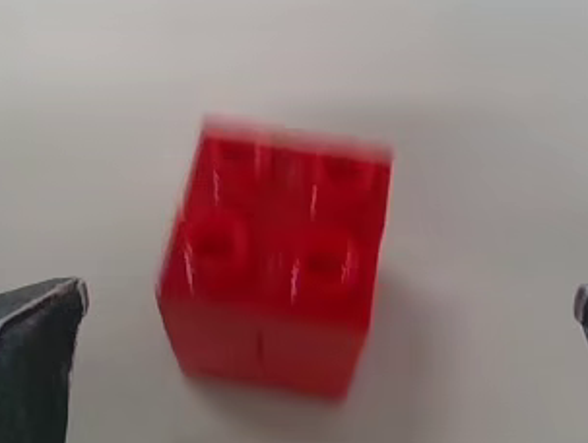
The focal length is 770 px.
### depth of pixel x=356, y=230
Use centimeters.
11.4

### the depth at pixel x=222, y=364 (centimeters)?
12.7

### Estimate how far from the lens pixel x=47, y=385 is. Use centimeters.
8.4

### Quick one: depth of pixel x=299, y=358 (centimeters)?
11.9

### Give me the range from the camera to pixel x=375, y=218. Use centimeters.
11.5

